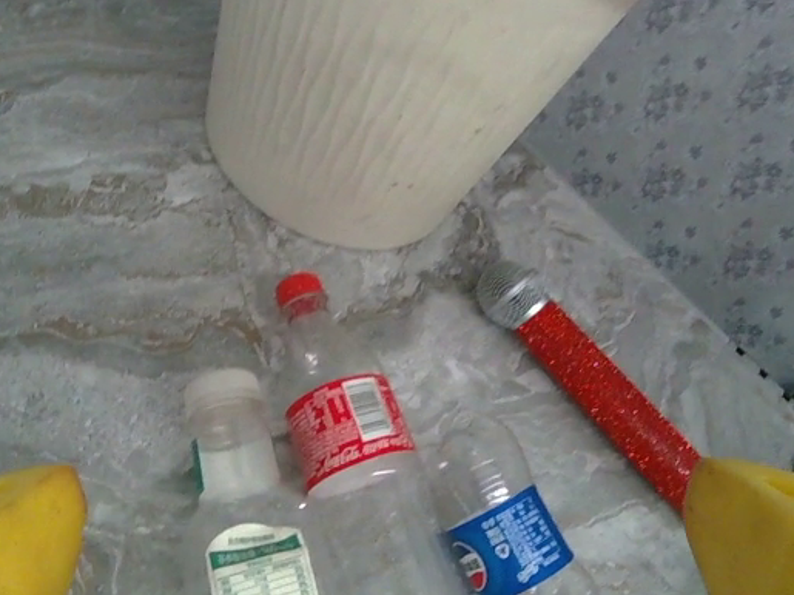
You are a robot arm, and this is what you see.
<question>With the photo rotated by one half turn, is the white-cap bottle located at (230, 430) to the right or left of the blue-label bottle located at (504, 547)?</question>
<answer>right</answer>
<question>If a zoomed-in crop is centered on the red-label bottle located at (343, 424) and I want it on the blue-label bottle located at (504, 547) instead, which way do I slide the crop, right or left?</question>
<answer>right</answer>
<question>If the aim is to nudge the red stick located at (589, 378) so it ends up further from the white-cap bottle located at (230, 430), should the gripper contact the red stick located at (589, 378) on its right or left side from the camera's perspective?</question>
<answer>left</answer>
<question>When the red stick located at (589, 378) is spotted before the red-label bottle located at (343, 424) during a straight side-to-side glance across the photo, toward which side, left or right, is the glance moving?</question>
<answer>left</answer>
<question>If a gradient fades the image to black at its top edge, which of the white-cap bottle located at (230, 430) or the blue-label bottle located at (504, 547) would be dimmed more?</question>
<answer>the white-cap bottle</answer>
